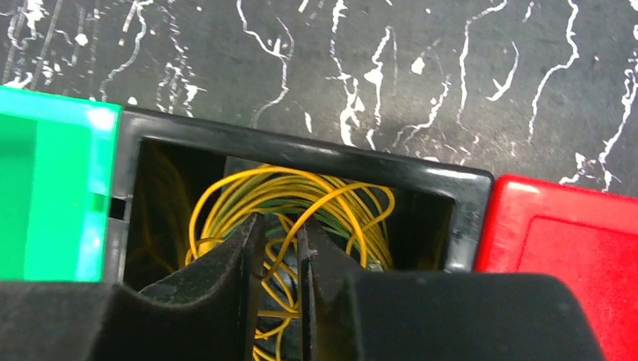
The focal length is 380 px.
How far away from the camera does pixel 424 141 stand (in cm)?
18.6

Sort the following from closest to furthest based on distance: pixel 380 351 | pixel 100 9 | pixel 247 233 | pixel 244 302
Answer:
pixel 380 351
pixel 244 302
pixel 247 233
pixel 100 9

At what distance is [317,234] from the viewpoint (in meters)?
0.11

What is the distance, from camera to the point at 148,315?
42 mm

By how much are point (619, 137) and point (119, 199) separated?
207mm

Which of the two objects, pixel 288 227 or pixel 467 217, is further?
pixel 288 227

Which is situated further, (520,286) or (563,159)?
(563,159)

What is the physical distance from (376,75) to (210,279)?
0.14 m

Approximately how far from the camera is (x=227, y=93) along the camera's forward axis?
200 millimetres

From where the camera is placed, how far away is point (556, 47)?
17.5 centimetres

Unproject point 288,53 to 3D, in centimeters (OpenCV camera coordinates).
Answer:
(-1.6, -6.5, 19.3)

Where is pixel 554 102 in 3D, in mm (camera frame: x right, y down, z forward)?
(106, -35, 176)

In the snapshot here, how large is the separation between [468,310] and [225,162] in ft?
0.57

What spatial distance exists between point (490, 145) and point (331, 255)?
12.0cm

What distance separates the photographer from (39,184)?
217 millimetres

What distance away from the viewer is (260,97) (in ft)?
0.65

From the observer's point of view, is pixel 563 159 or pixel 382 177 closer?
pixel 382 177

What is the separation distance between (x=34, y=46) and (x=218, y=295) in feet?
0.77

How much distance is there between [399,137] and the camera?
188mm

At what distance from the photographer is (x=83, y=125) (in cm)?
12.5

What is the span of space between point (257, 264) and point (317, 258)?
0.04m

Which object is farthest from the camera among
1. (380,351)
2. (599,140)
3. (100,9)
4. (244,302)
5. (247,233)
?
(100,9)

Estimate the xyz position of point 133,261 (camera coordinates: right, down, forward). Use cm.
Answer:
(-6.6, 2.9, 13.2)
